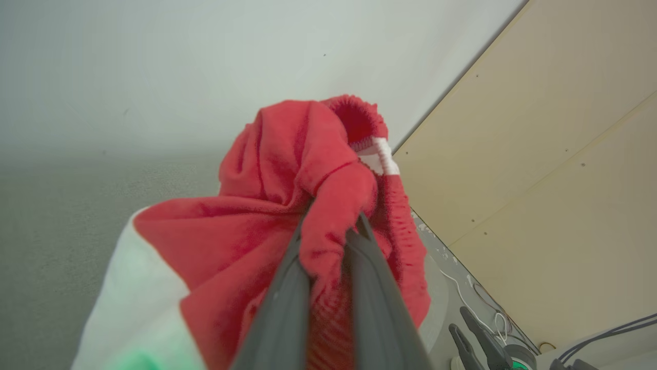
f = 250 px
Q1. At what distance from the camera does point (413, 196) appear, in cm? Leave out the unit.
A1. 138.3

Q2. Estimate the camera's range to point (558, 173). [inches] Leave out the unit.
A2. 34.7

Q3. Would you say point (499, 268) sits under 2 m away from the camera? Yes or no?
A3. Yes

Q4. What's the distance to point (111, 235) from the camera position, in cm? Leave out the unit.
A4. 30.4

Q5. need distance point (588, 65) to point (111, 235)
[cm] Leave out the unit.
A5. 130.7

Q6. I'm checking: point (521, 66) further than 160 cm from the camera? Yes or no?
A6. No

